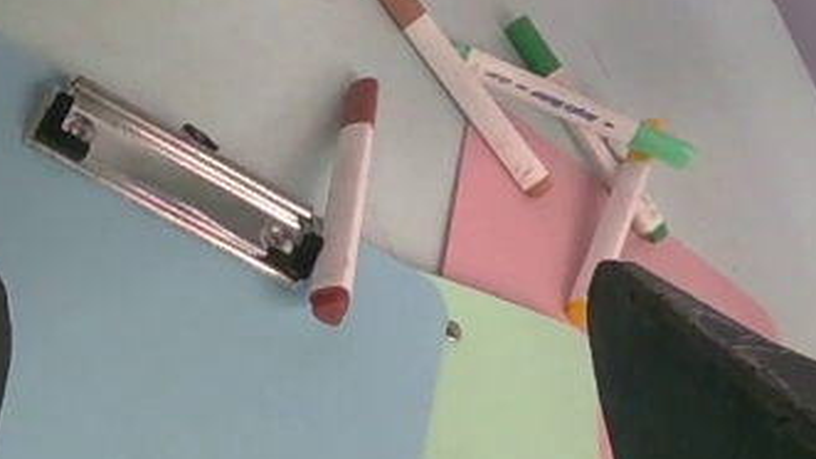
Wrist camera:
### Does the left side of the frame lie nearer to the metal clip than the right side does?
yes

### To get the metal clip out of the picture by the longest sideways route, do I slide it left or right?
right

